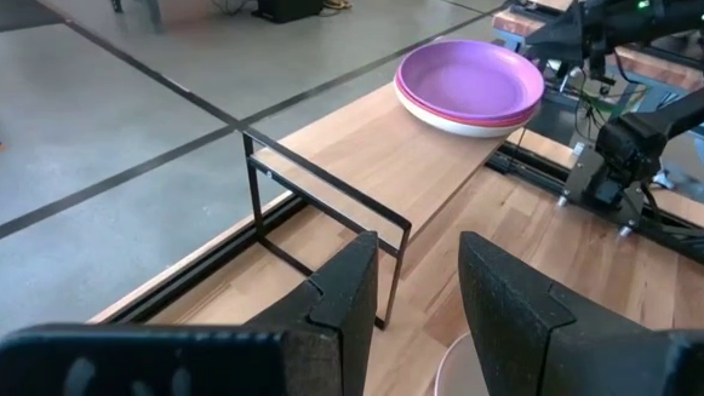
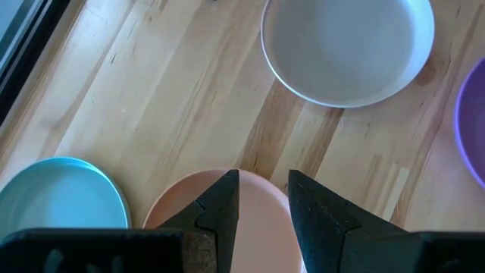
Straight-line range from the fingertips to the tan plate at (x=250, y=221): 18.3cm.
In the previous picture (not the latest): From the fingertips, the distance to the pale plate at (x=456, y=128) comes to 40.7cm.
